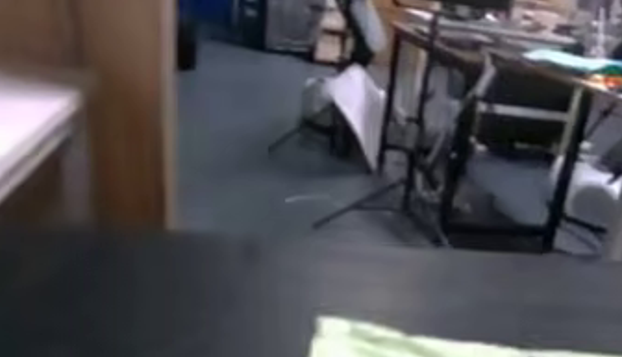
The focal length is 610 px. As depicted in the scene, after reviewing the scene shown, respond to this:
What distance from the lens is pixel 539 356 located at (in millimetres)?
395

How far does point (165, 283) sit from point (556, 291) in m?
0.316

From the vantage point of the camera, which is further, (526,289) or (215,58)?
(215,58)

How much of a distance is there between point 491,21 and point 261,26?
3308 mm

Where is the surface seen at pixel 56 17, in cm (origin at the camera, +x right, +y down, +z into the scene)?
(-48.4, -30.7, 128.0)

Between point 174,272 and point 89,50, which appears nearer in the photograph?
point 174,272

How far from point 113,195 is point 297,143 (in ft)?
8.034

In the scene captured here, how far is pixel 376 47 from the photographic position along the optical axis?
12.768ft

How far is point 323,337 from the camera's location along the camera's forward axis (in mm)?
392

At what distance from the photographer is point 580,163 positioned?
287.4 cm

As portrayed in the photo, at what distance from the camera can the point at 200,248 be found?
502 millimetres

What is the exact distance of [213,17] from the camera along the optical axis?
7.808 metres

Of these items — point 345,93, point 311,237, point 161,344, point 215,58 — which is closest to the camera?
point 161,344

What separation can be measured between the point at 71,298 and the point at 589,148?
335.5 centimetres

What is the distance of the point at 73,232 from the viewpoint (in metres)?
0.509

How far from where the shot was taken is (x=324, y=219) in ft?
8.119

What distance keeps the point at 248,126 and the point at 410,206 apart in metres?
1.408

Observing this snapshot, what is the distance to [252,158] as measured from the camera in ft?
10.635

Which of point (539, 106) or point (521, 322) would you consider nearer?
point (521, 322)

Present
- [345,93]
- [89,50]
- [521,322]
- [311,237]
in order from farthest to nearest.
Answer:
[345,93], [311,237], [89,50], [521,322]

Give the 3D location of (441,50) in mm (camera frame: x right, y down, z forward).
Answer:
(488, -472, 2260)

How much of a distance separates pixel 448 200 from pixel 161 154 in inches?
61.83

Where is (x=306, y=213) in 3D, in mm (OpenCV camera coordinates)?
(-13, 152, 2618)
